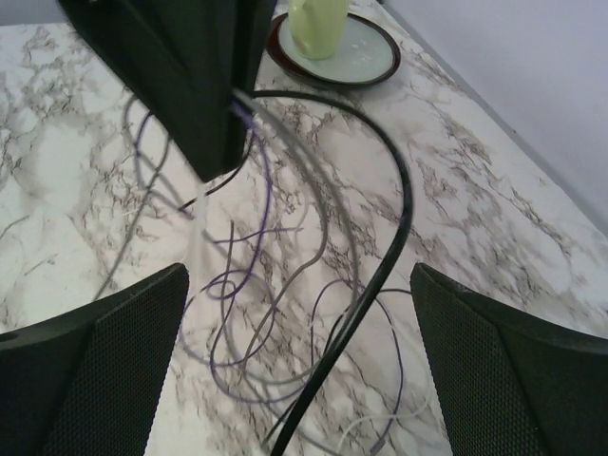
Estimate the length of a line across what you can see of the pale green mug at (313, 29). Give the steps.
Actual size ≈ 7.0 cm
Edges: (291, 29), (343, 29)
Size in pixels = 343 − 291 = 52 px
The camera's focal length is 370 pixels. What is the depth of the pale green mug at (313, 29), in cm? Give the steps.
Depth = focal length × actual size / size in pixels = 370 × 7.0 / 52 = 49.8 cm
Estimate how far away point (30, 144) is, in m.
0.405
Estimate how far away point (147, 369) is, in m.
0.113
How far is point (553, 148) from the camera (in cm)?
50.9
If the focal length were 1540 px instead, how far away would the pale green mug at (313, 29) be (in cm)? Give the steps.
Depth = focal length × actual size / size in pixels = 1540 × 7.0 / 52 = 207.3 cm
